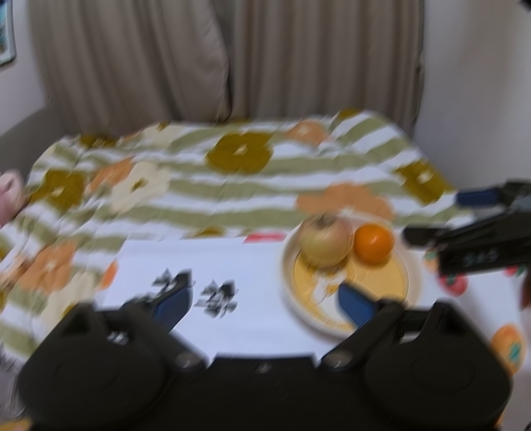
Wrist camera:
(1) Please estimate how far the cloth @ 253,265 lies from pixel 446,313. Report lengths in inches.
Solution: 11.5
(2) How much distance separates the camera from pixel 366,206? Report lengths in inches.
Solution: 27.2
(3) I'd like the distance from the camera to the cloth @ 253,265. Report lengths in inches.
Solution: 13.8
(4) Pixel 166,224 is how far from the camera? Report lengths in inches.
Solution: 27.8
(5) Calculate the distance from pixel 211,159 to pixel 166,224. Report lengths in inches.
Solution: 13.3
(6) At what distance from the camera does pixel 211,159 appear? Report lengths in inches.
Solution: 36.5
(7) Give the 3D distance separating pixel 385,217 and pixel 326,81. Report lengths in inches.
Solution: 33.9
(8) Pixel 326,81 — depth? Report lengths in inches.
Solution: 45.6
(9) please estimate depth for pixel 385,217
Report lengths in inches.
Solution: 26.0
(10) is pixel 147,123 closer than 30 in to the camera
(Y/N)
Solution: N.
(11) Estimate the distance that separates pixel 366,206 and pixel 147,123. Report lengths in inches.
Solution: 47.3
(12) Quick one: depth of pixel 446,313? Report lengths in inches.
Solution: 2.9
